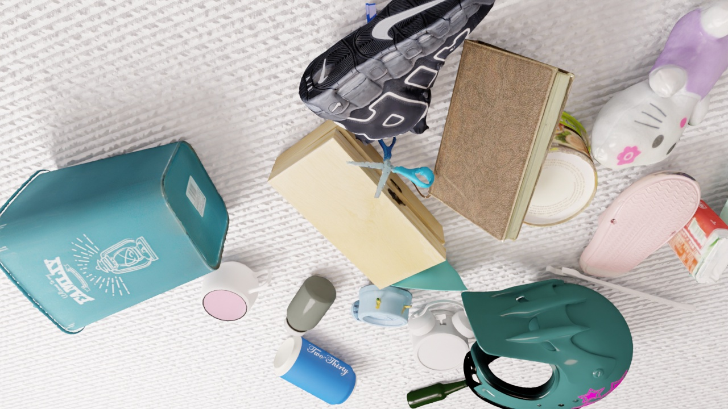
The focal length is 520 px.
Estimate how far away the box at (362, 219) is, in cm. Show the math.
Opposite edges: (296, 142), (427, 269)
Real span parallel to the image plane ≈ 25.9 cm
Apparent span = √((427 - 296)² + (269 - 142)²) = 182 px
Distance from the camera = focal length · real span / apparent span = 520 · 25.9 / 182 = 74.0 cm
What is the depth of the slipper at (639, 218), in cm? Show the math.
Opposite edges: (585, 273), (689, 175)
Real span parallel to the image plane ≈ 20.8 cm
Apparent span = √((689 - 585)² + (273 - 175)²) = 143 px
Distance from the camera = focal length · real span / apparent span = 520 · 20.8 / 143 = 75.6 cm
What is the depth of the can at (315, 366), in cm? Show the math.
Opposite edges: (278, 349), (352, 391)
Real span parallel to the image plane ≈ 15.6 cm
Apparent span = √((352 - 278)² + (391 - 349)²) = 85 px
Distance from the camera = focal length · real span / apparent span = 520 · 15.6 / 85 = 95.4 cm
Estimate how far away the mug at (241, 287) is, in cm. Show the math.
Opposite edges: (202, 288), (269, 288)
Real span parallel to the image plane ≈ 10.7 cm
Apparent span = 269 - 202 = 67 px
Distance from the camera = focal length · real span / apparent span = 520 · 10.7 / 67 = 83.0 cm
